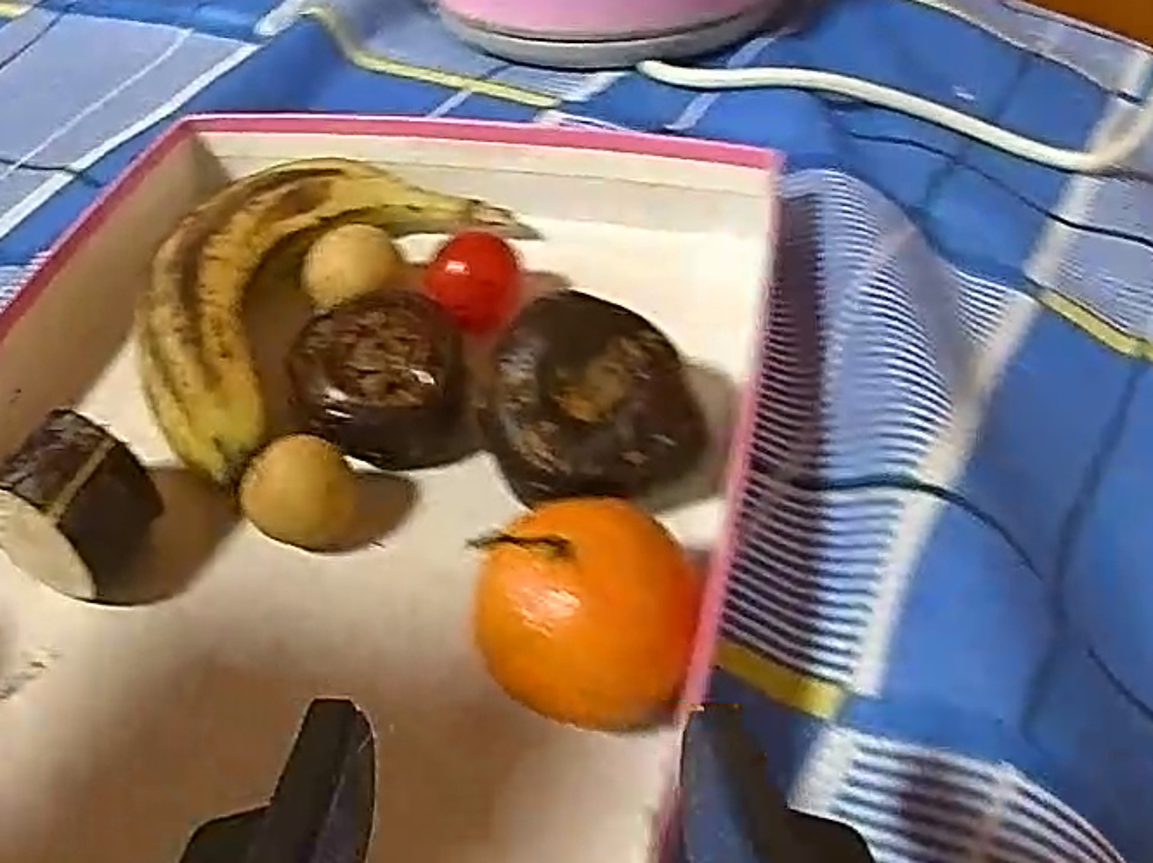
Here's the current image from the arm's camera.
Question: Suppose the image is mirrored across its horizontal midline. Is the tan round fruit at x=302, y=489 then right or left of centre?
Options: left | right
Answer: left

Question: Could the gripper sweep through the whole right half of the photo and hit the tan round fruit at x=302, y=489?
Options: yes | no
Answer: no

